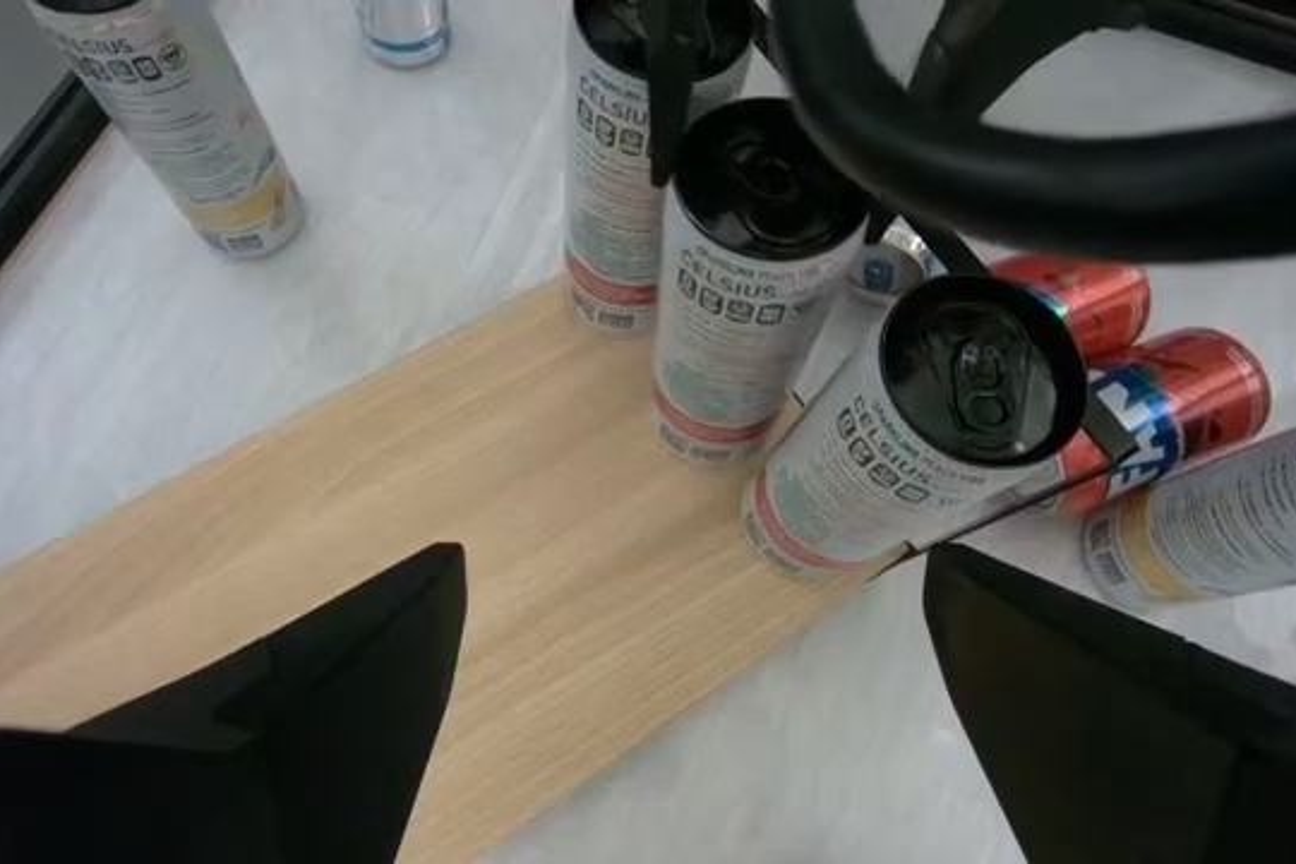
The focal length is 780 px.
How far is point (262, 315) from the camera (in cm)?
40.3
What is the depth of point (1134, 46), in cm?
51.8
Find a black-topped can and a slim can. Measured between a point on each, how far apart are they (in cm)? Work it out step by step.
Black-topped can: pixel (951, 406), depth ≈ 19.5 cm
Slim can: pixel (145, 49), depth ≈ 28.5 cm
Difference across the image ≈ 29.3 cm
Depth difference = 28.5 - 19.5 = 9.0 cm
Distance = √(difference across the image² + depth difference²) = √(29.3² + 9.0²) = 30.7 cm
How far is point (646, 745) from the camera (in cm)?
34.5
